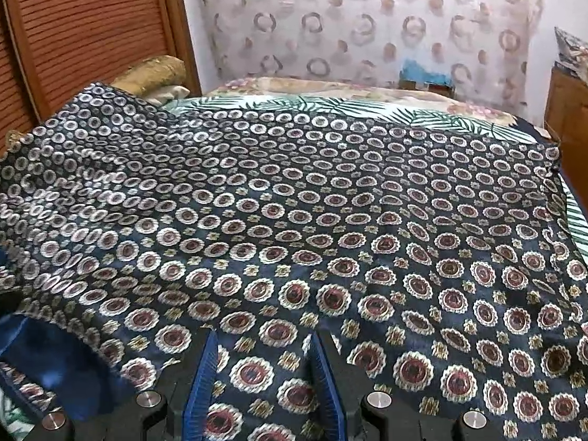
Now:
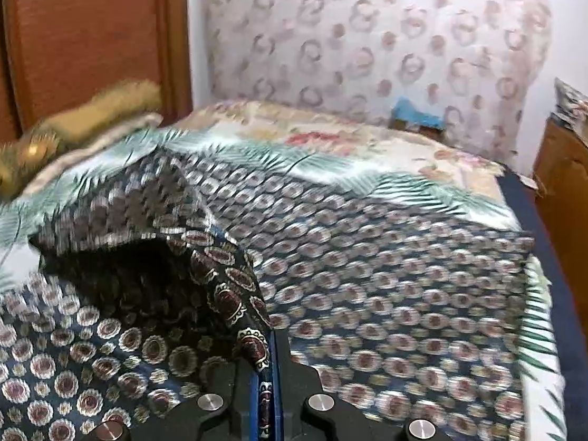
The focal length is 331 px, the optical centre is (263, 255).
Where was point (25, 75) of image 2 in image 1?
[37, 74]
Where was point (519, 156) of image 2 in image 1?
[529, 108]
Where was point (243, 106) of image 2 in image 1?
[255, 82]
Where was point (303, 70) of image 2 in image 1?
[308, 43]
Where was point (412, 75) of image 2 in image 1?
[414, 36]
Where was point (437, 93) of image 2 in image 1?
[442, 52]
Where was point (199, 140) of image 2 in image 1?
[233, 100]
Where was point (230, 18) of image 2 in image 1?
[227, 1]
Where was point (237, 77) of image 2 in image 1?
[243, 57]
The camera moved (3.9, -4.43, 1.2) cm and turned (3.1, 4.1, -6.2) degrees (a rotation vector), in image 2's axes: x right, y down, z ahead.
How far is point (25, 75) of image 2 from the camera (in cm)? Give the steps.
In image 1: (37, 74)
Lens distortion: too large to triangulate
Depth by eye ≈ 63.7 cm
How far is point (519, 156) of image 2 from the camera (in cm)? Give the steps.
In image 1: (529, 108)
Lens distortion: too large to triangulate
Depth by eye ≈ 152.7 cm
